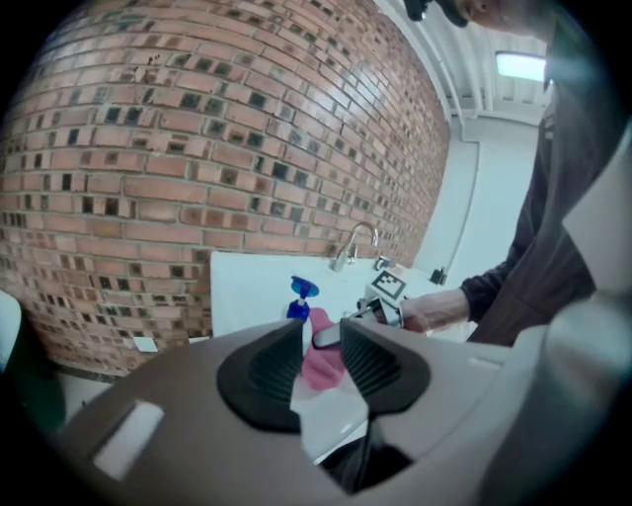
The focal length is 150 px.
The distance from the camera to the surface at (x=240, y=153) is 34.8 centimetres.
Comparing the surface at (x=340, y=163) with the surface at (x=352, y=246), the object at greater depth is the surface at (x=352, y=246).
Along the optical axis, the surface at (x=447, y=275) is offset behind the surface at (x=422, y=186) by 21.9 centimetres.
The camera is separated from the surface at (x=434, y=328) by 19.3 centimetres.
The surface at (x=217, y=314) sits 26.1 centimetres from the camera.
